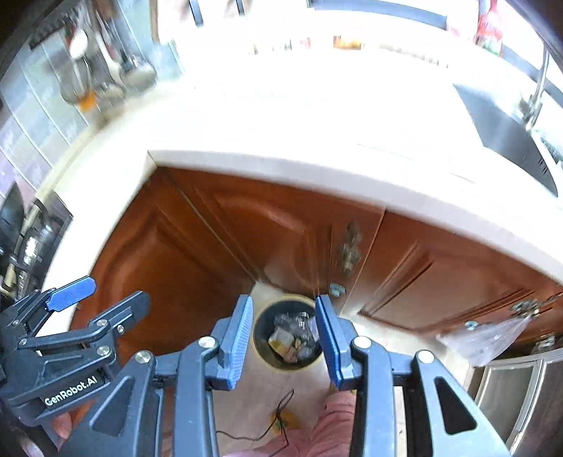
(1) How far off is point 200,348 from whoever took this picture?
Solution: approx. 7.1 cm
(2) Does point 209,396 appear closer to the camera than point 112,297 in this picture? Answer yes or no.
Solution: yes
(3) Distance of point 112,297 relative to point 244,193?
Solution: approx. 29.4 cm
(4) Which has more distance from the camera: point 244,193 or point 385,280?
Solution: point 385,280
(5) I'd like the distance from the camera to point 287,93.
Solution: approx. 27.5 cm
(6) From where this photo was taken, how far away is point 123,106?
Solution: approx. 45.3 cm
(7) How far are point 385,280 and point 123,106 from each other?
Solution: approx. 81.2 cm
